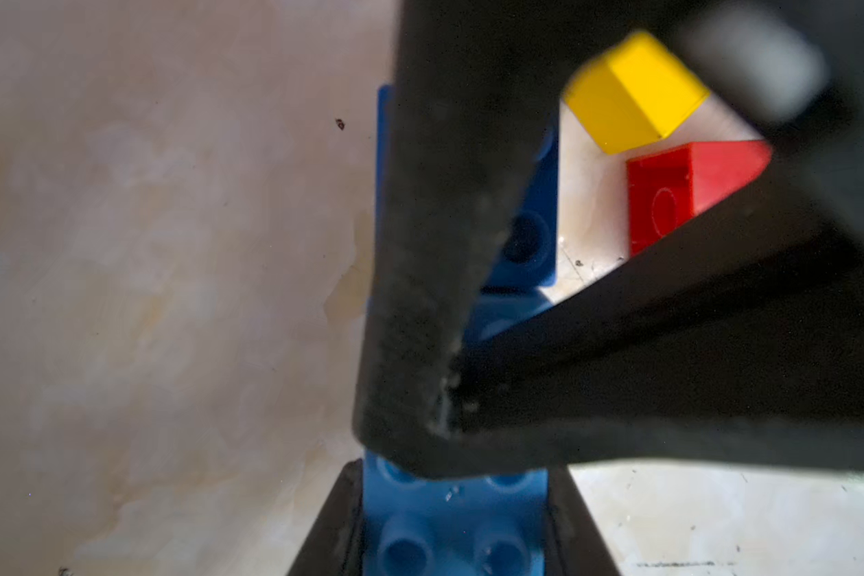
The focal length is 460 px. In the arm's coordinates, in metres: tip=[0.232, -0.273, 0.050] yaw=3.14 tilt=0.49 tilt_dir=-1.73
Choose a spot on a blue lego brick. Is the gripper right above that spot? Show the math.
Blue lego brick: pixel (451, 555)
Where the gripper would land: (442, 490)
Offset right in the image ≈ 0.000 m
Offset up in the image ≈ -0.001 m
Image right, in the arm's axes = (cos(yaw), sin(yaw)) = (cos(3.14), sin(3.14)) = (-1.000, 0.002)
Image up, in the arm's axes = (-sin(yaw), cos(yaw)) = (-0.002, -1.000)
Move = offset right × image right + offset up × image up = 0.000 × (-1.000, 0.002) + (-0.001) × (-0.002, -1.000) = (0.000, 0.001) m
Goal = tip + move = (0.232, -0.273) + (0.000, 0.001) = (0.232, -0.272) m
Length of the move = √(0.000² + 0.001²) = 0.001 m
Lined up (within 0.02 m)? 0.001 < 0.02, so yes
